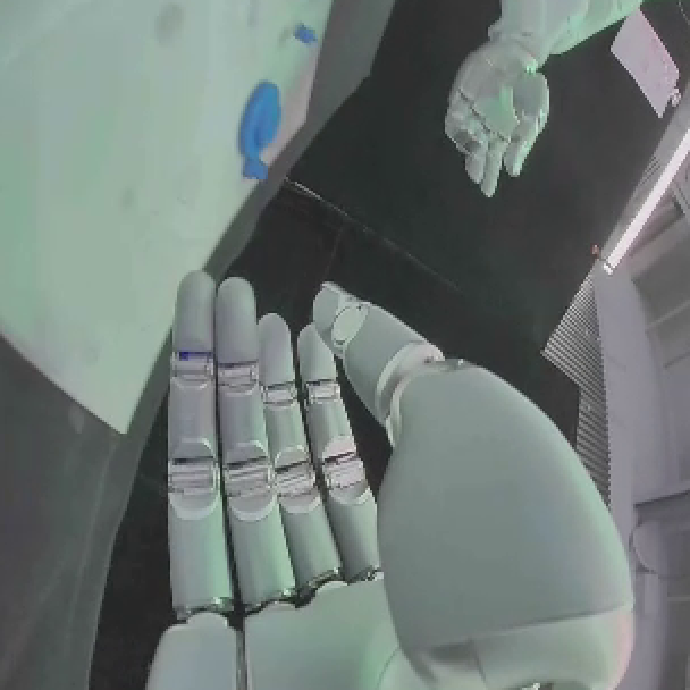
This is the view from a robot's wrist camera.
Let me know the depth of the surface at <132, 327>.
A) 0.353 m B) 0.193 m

B

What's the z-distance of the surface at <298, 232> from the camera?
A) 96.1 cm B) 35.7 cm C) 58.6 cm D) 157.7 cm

A

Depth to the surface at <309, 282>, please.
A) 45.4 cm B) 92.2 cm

B

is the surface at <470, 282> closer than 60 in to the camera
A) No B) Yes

B

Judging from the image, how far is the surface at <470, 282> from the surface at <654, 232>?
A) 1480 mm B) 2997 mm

B

